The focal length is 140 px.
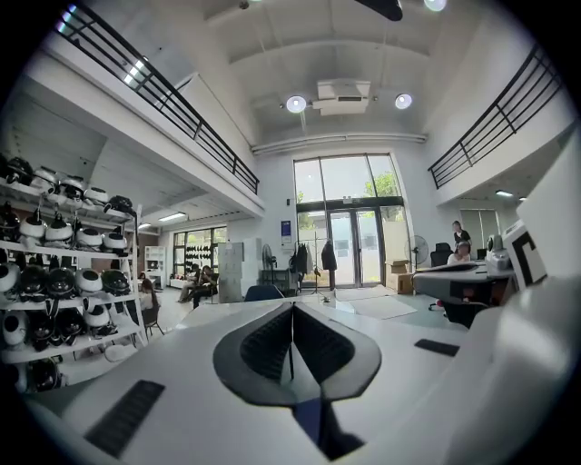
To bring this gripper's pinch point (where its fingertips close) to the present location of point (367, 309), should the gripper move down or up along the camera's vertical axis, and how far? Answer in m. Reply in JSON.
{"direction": "down", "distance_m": 1.355}

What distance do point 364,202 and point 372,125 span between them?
2.894 metres

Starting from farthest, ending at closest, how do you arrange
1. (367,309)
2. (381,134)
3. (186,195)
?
(381,134) → (186,195) → (367,309)

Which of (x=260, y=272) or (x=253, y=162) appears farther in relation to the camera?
(x=253, y=162)

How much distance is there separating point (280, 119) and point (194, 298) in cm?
618.7

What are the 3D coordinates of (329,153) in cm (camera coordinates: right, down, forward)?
(139.7, -295.2, 430.9)

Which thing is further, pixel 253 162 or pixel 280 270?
pixel 253 162

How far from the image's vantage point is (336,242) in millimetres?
4091

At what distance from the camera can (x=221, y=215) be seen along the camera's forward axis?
464.5 cm

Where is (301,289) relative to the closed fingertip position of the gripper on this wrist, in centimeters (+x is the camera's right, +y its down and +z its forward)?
(33.8, 154.1, 387.2)

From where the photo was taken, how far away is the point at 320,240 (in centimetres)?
411.1

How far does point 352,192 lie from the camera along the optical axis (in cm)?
412.3

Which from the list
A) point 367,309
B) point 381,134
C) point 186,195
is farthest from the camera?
point 381,134

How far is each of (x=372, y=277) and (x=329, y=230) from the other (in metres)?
1.990

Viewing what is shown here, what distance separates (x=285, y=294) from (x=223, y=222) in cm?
331.4

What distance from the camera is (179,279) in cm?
499.6

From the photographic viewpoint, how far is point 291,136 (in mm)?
4270

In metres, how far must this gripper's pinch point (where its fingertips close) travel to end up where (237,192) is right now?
3.209

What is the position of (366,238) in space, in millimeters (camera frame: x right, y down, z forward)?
(2339, 57, 3916)

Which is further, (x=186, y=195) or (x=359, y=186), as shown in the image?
(x=359, y=186)

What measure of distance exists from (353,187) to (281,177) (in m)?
2.426

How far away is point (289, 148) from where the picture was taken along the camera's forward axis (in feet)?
14.035

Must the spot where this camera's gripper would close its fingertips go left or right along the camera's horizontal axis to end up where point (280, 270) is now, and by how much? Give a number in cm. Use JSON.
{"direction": "left", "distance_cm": 28.3}

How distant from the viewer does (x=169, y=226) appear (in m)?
5.127

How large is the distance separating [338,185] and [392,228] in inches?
88.09

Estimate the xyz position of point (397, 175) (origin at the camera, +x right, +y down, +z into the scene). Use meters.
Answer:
(3.680, -2.102, 3.808)

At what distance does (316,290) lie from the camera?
3.482 metres
